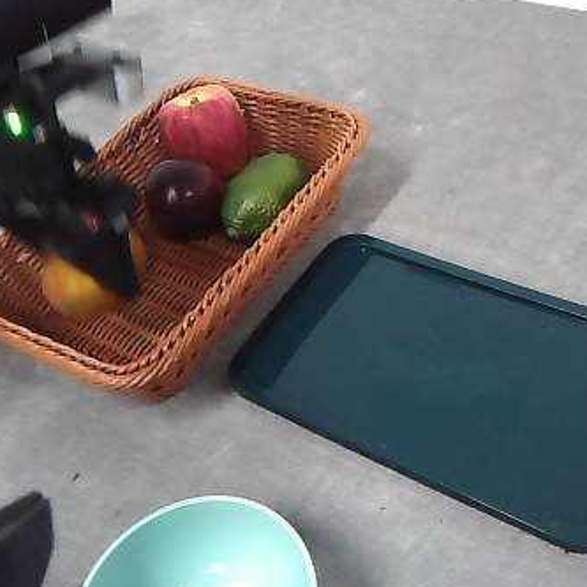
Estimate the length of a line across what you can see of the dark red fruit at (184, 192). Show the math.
Physical size ≈ 5.9 cm
Opposite edges: (184, 161), (184, 240)
Size in pixels = 240 - 161 = 79 px
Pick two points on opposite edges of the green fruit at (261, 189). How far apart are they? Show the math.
Physical size ≈ 7.6 cm
Opposite edges: (224, 231), (292, 155)
Size in pixels = √((292 - 224)² + (231 - 155)²) = 102 px
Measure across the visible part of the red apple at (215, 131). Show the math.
Physical size ≈ 6.8 cm
Opposite edges: (168, 154), (244, 117)
Size in pixels = √((244 - 168)² + (154 - 117)²) = 85 px
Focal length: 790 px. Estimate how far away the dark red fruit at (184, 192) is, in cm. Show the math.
Distance = focal length · physical size / size in pixels = 790 · 5.9 / 79 = 59.0 cm
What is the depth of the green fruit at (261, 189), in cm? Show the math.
Distance = focal length · physical size / size in pixels = 790 · 7.6 / 102 = 58.9 cm
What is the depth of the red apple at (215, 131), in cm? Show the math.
Distance = focal length · physical size / size in pixels = 790 · 6.8 / 85 = 63.2 cm
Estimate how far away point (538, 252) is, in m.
0.57
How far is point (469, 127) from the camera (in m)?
0.68
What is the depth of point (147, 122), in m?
0.65
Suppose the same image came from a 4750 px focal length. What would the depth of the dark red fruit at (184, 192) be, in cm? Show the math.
Distance = focal length · physical size / size in pixels = 4750 · 5.9 / 79 = 354.7 cm
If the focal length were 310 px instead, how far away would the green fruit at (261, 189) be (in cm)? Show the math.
Distance = focal length · physical size / size in pixels = 310 · 7.6 / 102 = 23.1 cm
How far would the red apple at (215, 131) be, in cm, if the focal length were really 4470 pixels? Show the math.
Distance = focal length · physical size / size in pixels = 4470 · 6.8 / 85 = 357.6 cm
